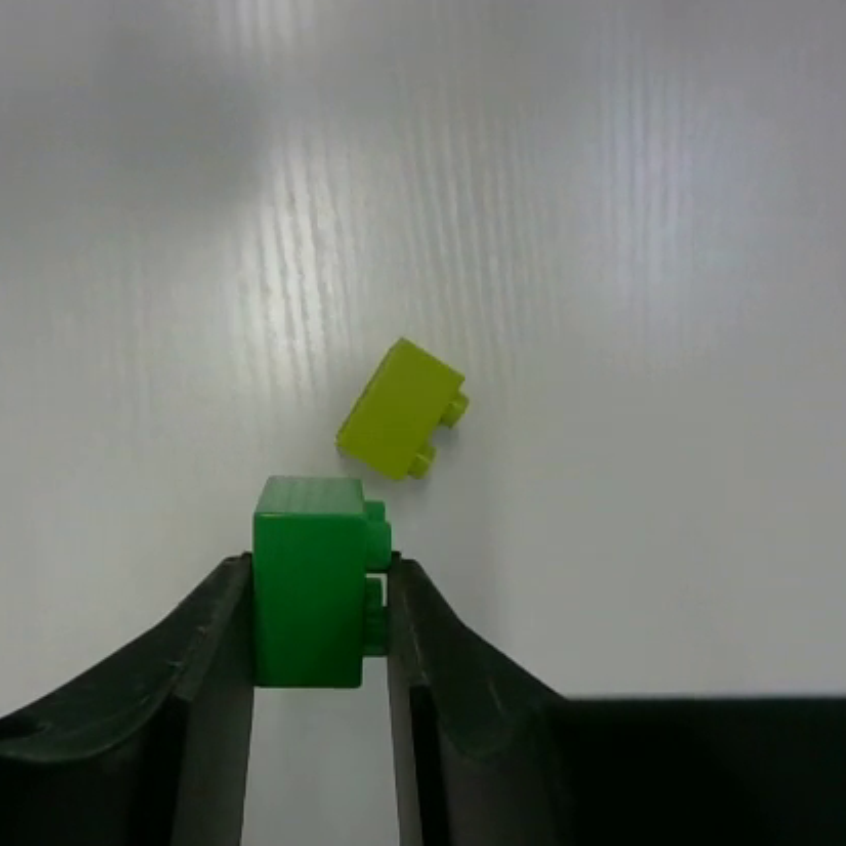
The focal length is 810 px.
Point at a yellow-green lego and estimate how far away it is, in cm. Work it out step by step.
Location: (412, 396)
Endpoints: (373, 466), (438, 362)
Span in the image = sqrt((438 - 373)^2 + (466 - 362)^2) = 123 px
True span: about 3.0 cm
Distance from the camera = focal length * true span / span in the image = 810 * 3.0 / 123 = 19.8 cm
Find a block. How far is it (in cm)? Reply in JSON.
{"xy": [320, 535], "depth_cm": 13.7}
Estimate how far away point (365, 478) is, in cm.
22.9
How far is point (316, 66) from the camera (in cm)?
21.8
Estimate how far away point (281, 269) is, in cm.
22.3
